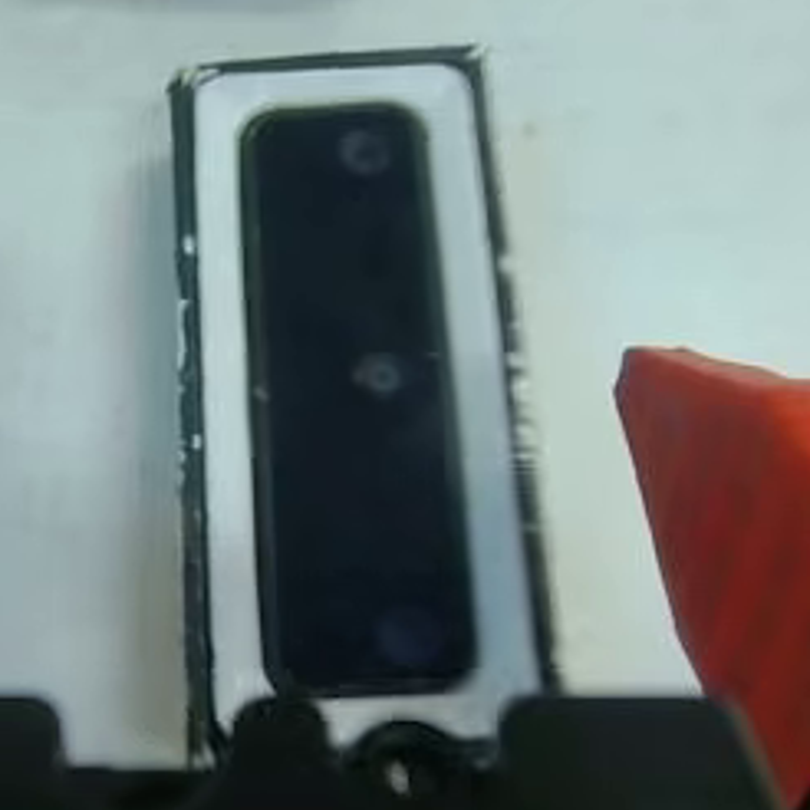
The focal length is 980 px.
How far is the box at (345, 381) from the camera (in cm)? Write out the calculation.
Actual size: about 9.7 cm
Edge pixels: (318, 58), (374, 721)
Size in the image = sqrt((374 - 318)^2 + (721 - 58)^2) = 665 px
Distance = focal length * actual size / size in the image = 980 * 9.7 / 665 = 14.3 cm
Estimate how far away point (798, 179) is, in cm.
16.5
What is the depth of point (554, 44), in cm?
17.3
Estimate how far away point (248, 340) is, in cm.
13.9
